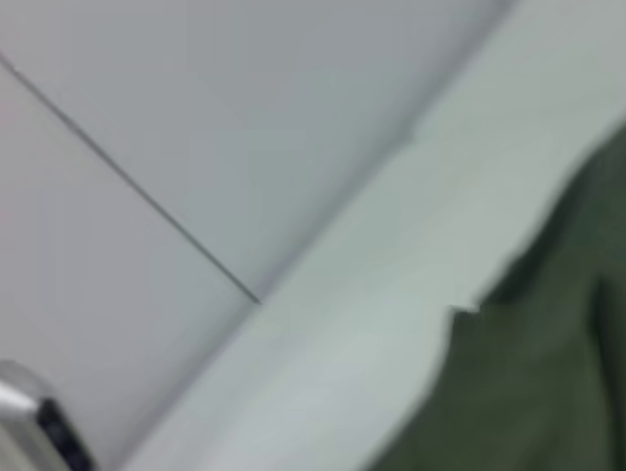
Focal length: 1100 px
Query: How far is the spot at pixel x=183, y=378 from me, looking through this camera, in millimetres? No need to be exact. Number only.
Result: 989
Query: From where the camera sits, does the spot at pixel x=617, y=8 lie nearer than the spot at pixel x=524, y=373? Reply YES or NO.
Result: NO
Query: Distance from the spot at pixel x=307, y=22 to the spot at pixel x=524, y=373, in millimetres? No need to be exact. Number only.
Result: 574
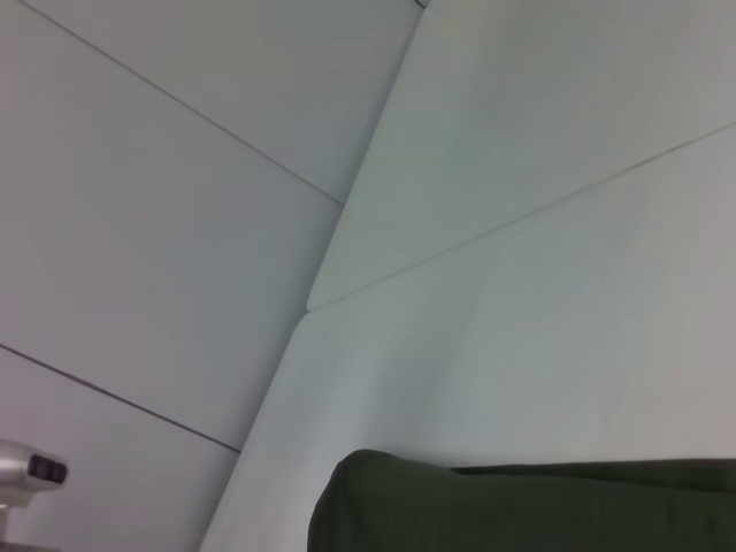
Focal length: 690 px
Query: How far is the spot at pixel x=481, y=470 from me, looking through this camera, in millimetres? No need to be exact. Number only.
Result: 445
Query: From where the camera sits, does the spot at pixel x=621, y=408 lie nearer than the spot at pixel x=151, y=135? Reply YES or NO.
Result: YES
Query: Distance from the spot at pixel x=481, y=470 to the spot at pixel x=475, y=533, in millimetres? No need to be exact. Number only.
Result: 41
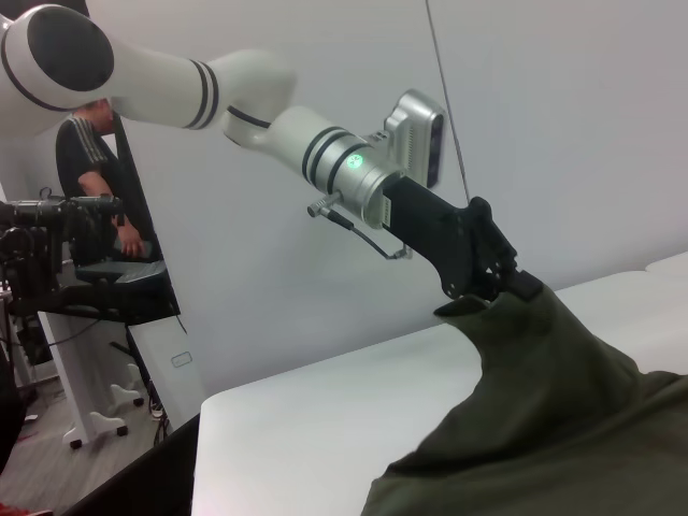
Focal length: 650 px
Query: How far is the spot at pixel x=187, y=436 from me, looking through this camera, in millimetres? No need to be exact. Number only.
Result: 758
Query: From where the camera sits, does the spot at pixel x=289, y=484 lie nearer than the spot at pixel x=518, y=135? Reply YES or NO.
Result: YES
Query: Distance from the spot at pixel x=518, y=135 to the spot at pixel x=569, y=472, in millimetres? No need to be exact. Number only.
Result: 565
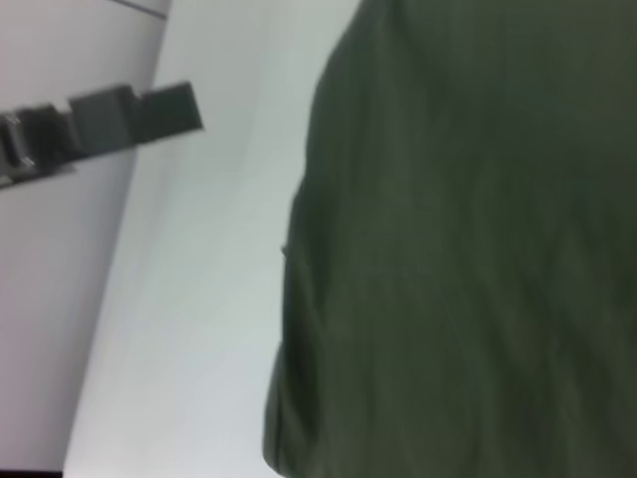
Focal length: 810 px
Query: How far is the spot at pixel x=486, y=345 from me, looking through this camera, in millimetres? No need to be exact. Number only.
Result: 264
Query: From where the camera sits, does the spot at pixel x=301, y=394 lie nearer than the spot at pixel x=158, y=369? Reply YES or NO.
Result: YES
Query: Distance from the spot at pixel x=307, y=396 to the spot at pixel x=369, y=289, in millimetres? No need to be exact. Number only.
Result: 59
